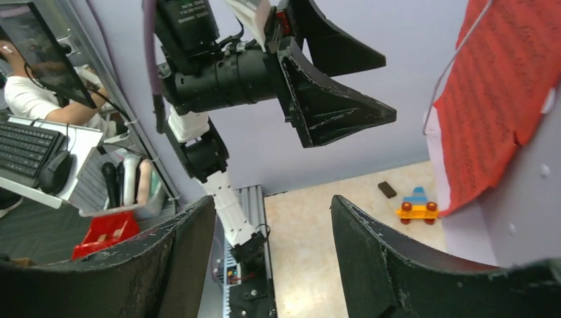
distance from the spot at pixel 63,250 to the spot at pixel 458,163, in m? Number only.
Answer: 2.497
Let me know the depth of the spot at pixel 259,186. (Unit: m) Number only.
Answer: 1.025
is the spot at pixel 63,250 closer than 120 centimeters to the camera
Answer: No
